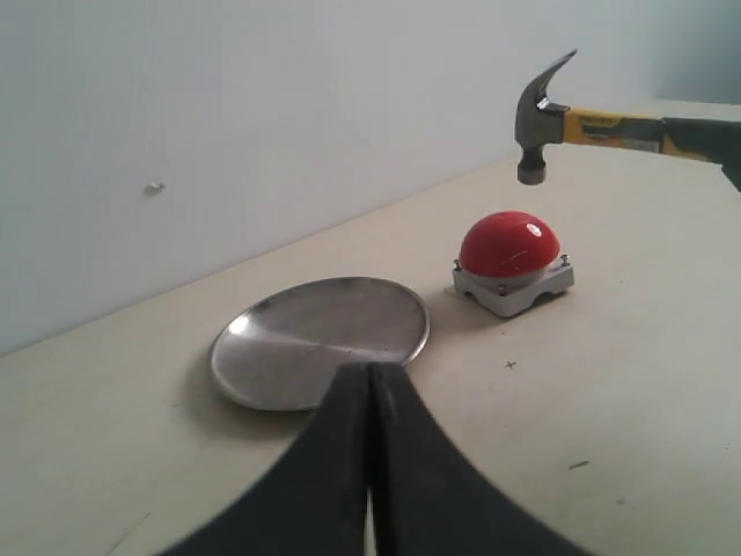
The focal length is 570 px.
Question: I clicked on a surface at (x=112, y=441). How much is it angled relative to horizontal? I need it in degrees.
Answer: 0 degrees

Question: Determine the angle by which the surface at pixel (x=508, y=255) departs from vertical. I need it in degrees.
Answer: 35 degrees

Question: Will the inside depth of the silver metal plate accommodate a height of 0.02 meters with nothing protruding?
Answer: no

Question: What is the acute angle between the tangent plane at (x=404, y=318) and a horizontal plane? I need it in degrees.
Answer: 12 degrees

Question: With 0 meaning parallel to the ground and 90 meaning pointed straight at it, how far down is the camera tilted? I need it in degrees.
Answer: 27 degrees

